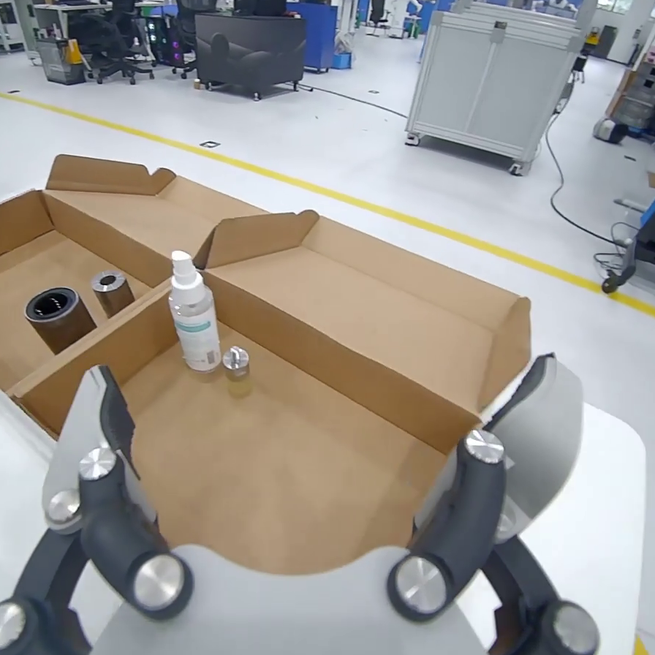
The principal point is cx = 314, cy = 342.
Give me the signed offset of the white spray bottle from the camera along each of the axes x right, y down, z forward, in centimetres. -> (-10.1, -4.0, 30.8)
